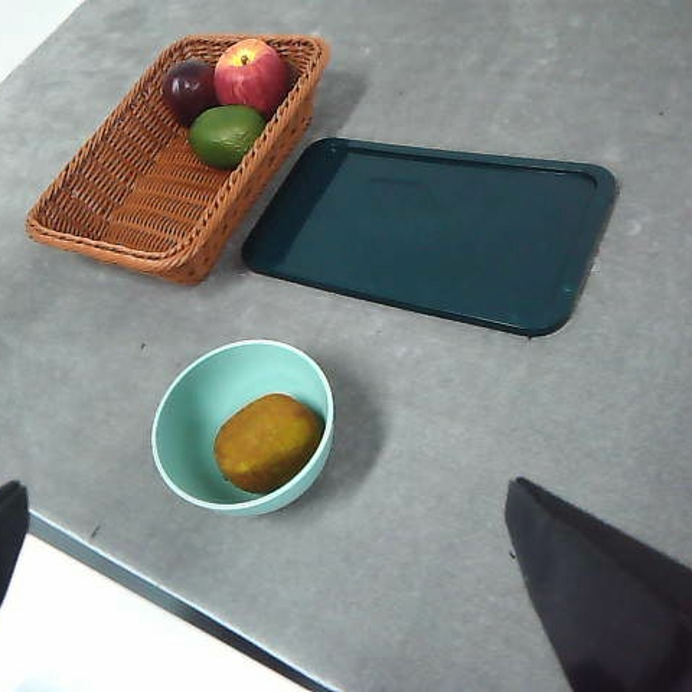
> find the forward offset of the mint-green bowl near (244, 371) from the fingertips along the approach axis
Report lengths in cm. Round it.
31 cm
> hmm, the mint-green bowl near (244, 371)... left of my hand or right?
left
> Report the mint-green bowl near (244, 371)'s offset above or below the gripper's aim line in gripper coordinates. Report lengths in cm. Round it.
down 11 cm
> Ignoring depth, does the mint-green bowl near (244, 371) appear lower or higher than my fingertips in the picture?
higher
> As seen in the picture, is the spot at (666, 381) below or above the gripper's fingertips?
above
